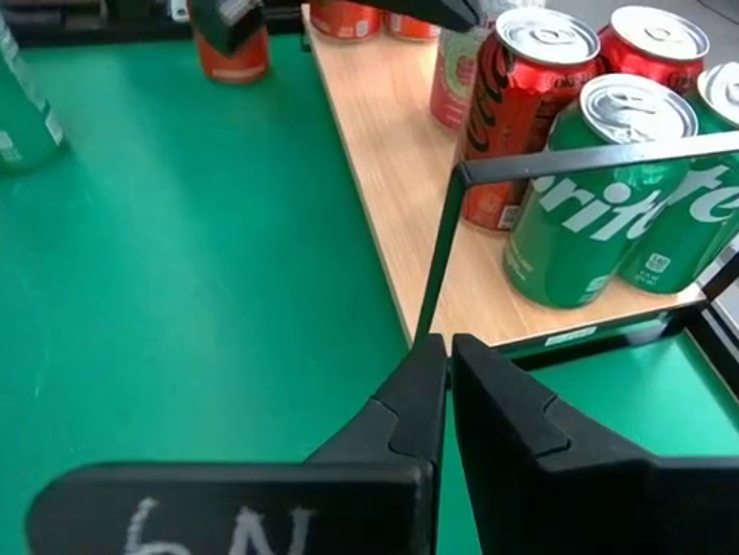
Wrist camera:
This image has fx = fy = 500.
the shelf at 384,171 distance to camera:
35.8 cm
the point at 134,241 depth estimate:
36.4 cm
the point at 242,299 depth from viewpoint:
33.9 cm
